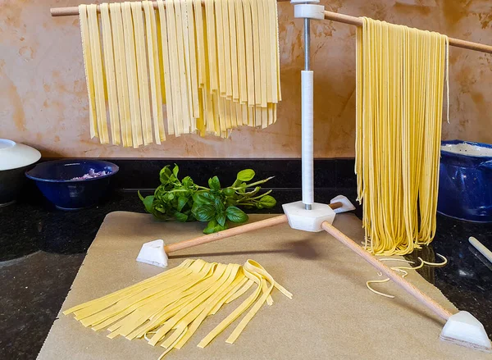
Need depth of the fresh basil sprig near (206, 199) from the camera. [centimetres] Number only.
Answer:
115.9
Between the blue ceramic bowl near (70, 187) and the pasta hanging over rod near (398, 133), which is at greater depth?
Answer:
blue ceramic bowl
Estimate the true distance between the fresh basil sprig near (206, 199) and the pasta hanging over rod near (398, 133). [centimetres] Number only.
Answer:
31.1
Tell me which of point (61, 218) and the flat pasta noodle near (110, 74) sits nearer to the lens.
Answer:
flat pasta noodle near (110, 74)
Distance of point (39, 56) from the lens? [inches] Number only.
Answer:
51.0
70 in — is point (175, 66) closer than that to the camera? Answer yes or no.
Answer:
Yes
